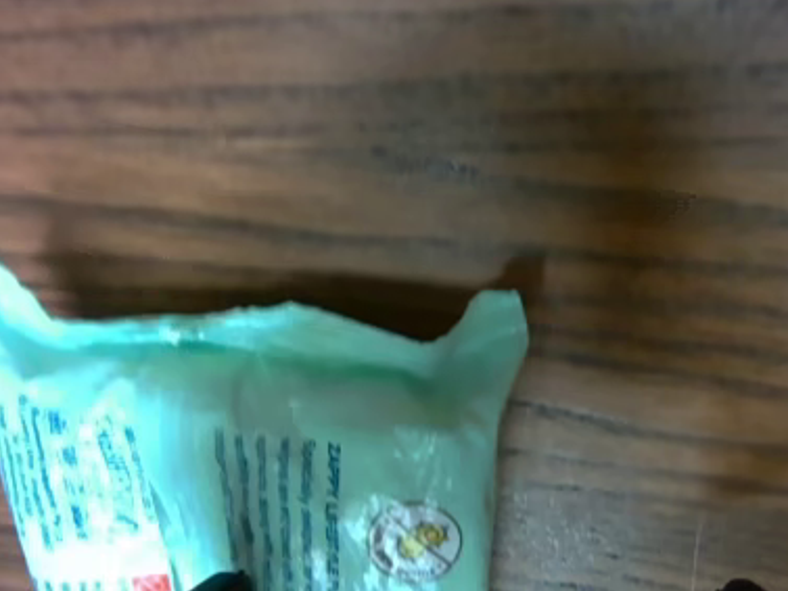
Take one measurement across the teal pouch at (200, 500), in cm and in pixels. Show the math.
Real size ≈ 7.2 cm
Endpoints: (2, 483), (491, 526)
Apparent size = √((491 - 2)² + (526 - 483)²) = 491 px
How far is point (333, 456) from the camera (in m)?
0.088
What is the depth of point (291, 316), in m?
0.091
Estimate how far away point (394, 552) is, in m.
0.093
